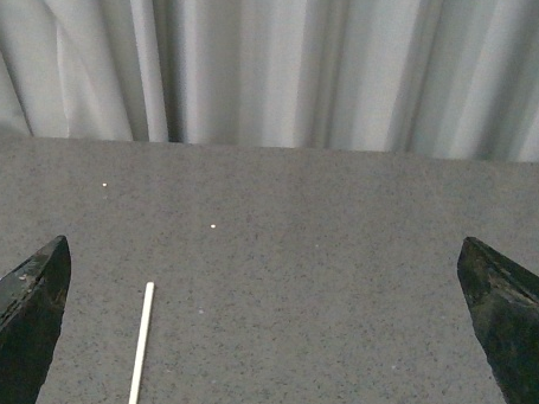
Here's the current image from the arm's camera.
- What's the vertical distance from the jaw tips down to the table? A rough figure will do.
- Roughly 29 cm
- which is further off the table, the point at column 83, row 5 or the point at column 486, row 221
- The point at column 83, row 5
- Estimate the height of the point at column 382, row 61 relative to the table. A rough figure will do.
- Roughly 13 cm
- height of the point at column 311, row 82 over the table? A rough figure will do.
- Roughly 10 cm
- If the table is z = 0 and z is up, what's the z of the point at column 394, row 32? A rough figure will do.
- Roughly 18 cm
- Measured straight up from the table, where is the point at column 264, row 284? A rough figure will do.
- Roughly 0 cm
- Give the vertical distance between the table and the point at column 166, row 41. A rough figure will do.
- Roughly 15 cm
